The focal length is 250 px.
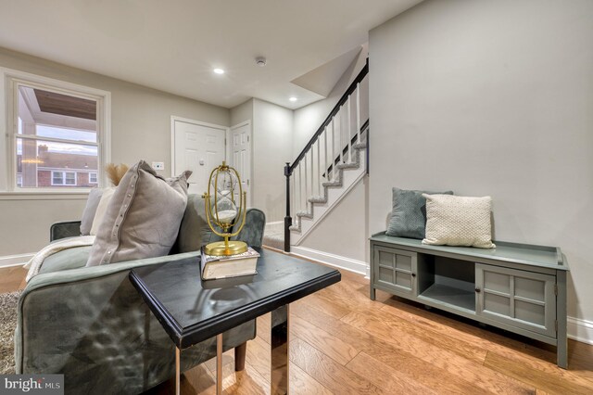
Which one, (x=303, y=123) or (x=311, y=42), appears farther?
(x=303, y=123)

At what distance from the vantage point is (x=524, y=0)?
1.62 meters

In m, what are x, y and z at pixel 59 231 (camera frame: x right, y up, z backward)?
(-1.93, -0.28, -2.00)

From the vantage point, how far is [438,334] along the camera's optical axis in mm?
1520

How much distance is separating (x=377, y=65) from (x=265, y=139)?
7.68ft

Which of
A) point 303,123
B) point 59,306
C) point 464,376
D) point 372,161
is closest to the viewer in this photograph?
point 59,306

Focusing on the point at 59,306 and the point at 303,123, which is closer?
the point at 59,306

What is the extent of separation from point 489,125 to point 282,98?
123 inches

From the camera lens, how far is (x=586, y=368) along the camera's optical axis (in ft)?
4.02

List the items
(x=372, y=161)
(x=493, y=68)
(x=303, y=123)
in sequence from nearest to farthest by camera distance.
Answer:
(x=493, y=68)
(x=372, y=161)
(x=303, y=123)

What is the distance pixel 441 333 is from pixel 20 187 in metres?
4.45

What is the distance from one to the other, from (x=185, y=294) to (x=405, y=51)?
8.13 feet

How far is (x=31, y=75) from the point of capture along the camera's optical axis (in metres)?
2.86

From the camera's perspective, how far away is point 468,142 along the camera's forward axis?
1841 mm

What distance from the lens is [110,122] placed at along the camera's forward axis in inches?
132

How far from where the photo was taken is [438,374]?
1190 millimetres

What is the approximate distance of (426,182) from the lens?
2033mm

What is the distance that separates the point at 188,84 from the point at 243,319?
385 cm

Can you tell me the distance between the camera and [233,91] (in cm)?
383

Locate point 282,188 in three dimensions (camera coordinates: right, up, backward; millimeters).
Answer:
(-260, 159, -4445)

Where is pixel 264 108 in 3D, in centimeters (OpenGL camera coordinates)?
(-55, 154, -425)

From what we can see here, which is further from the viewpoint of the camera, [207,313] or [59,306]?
[59,306]

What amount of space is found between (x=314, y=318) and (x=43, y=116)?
398cm
